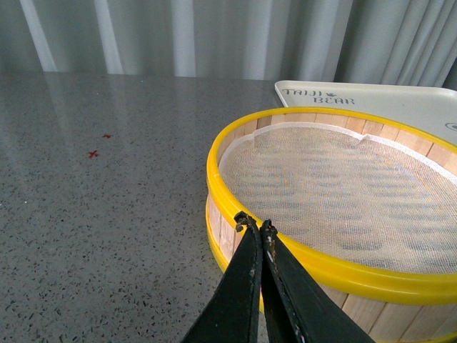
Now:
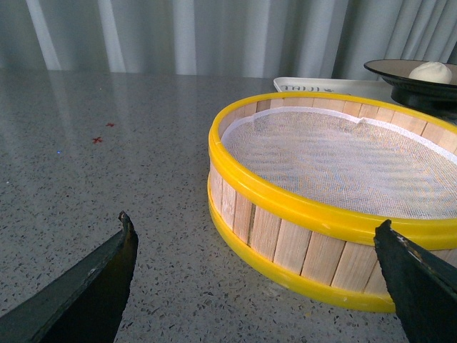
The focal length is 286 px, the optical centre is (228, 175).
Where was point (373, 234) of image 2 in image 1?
[378, 290]
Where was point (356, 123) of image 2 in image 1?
[360, 139]
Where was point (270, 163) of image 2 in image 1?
[270, 187]
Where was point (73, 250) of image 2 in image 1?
[67, 284]
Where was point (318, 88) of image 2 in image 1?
[320, 92]
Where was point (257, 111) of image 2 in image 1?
[257, 128]
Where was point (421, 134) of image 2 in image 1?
[427, 155]
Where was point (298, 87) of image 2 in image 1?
[299, 91]
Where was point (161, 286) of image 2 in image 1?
[157, 326]
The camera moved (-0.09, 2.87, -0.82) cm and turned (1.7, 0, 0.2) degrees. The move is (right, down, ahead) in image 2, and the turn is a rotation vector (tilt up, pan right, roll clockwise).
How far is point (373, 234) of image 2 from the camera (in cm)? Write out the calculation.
Match in image 1: (378, 290)
Lens distortion: small
Without the rotation = (378, 290) rotated by (-1.7, 0, -0.2) degrees = (380, 299)
Disparity in y = 299 - 234 = 65 px
Pixels from centre = 299 - 175 = 124 px
Depth = (focal length · move down - pixels from centre · move ahead) / disparity = (286 · 2.87 - 124 · (-0.82)) / 65 = (820.82 - (-101.68)) / 65 = 922.5 / 65 = 14.2 cm
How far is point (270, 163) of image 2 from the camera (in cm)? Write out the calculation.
Match in image 1: (270, 187)
Lens distortion: small
Without the rotation = (270, 187) rotated by (-1.7, 0, -0.2) degrees = (270, 195)
Disparity in y = 195 - 163 = 32 px
Pixels from centre = 195 - 175 = 20 px
Depth = (focal length · move down - pixels from centre · move ahead) / disparity = (286 · 2.87 - 20 · (-0.82)) / 32 = (820.82 - (-16.4)) / 32 = 837.22 / 32 = 26.2 cm
